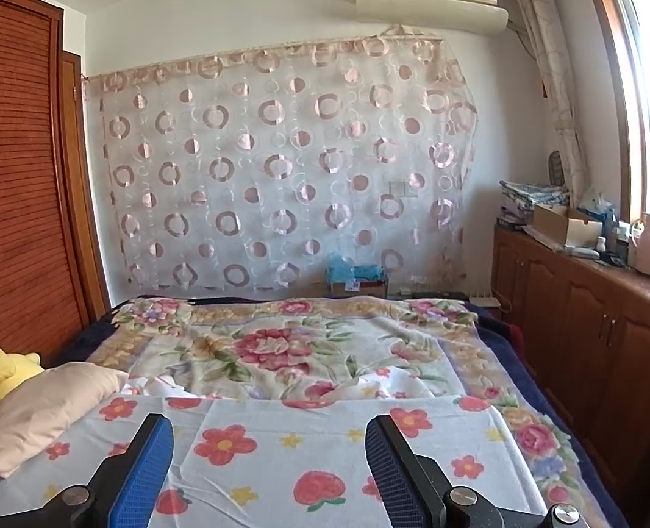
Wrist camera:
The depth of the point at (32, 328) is 93 cm.
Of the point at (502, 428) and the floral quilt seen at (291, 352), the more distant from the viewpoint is the floral quilt seen at (291, 352).
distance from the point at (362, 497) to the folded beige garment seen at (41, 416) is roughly 39 cm
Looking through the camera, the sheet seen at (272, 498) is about 29 cm away.
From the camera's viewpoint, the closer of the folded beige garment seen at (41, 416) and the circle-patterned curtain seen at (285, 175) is the folded beige garment.
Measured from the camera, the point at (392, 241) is 210 cm away.
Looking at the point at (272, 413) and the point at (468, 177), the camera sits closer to the point at (272, 413).
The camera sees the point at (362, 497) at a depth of 29 cm.
